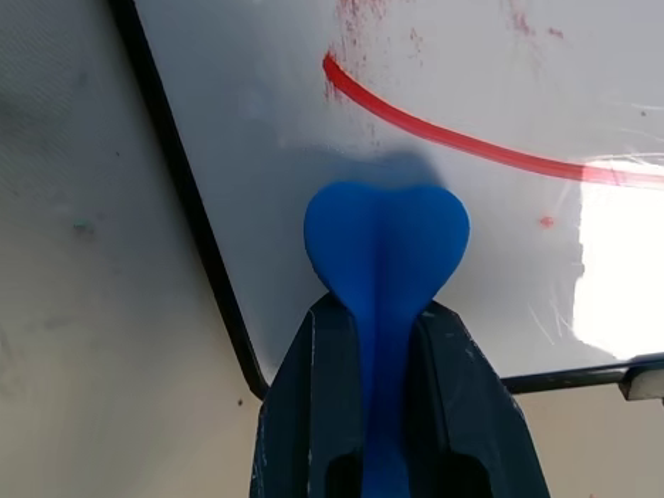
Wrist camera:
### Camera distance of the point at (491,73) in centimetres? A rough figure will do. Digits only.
12

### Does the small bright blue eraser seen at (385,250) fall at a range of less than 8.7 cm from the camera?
No

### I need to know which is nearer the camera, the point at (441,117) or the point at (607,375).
point at (441,117)

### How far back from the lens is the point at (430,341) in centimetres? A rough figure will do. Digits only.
10

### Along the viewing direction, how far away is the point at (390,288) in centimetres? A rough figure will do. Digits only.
11

